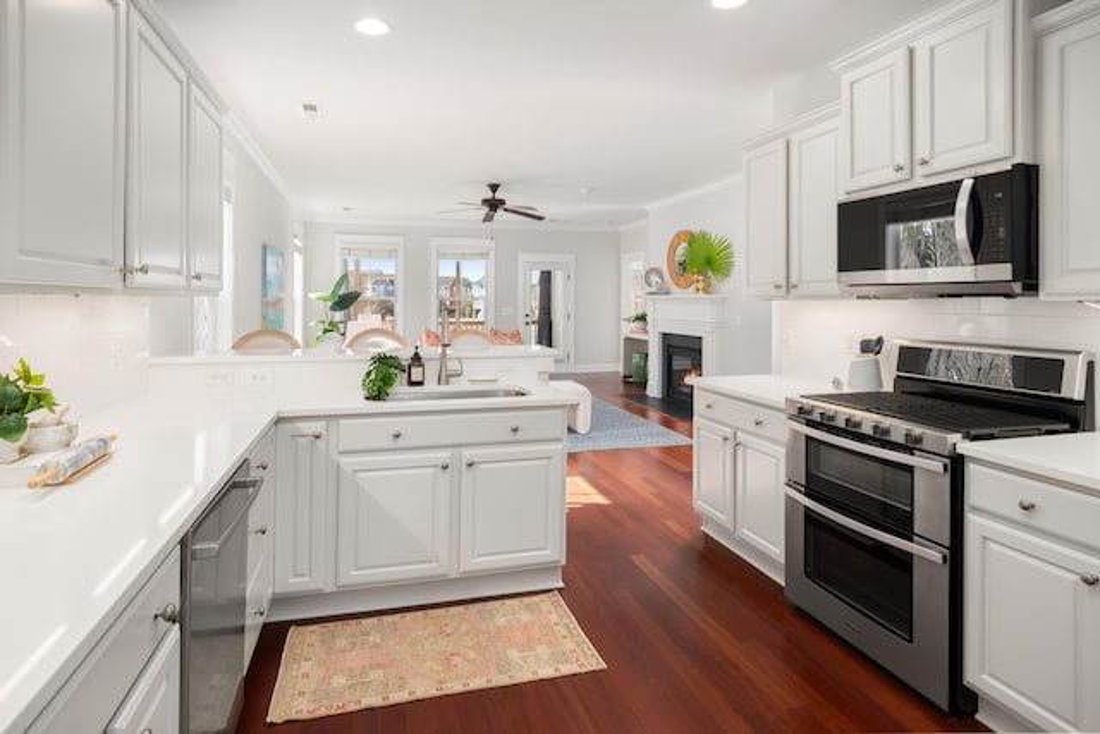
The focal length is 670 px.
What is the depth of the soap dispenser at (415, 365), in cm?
313.5
